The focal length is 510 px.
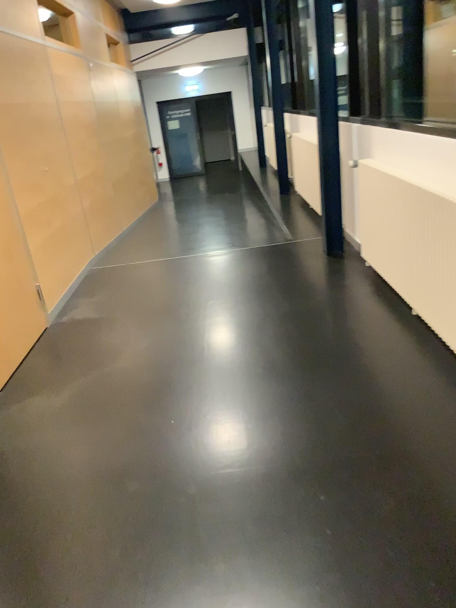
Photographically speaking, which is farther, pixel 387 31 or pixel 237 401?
pixel 387 31

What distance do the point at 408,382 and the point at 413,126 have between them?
1.49m

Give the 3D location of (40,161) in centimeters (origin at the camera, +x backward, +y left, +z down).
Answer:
(-409, 151, -110)

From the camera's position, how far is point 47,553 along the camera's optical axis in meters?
1.75

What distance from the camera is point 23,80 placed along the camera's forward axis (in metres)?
3.93

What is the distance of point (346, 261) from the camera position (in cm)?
425

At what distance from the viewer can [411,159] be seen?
2.95 meters

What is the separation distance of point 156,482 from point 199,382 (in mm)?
753

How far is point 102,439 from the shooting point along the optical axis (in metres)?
2.35

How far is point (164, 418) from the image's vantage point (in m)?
2.45

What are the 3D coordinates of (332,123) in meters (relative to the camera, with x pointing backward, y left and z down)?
(-3.98, -0.83, -1.37)

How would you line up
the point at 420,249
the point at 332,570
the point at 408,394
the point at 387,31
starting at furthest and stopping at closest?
1. the point at 387,31
2. the point at 420,249
3. the point at 408,394
4. the point at 332,570

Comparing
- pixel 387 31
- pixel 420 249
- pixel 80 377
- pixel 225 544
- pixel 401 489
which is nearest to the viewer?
pixel 225 544

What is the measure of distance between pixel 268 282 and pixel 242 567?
2578mm

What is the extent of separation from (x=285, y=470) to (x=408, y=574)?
60cm

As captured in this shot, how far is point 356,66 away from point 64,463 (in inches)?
146

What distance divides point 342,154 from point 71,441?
3190mm

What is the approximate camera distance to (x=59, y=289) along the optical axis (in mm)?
4160

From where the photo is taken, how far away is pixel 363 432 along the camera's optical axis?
2145mm

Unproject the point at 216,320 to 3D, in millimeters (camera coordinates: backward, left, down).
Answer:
(-3416, 73, 157)

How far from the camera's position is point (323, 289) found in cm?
370

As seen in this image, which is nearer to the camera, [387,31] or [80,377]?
[80,377]

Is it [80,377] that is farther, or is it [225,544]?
[80,377]
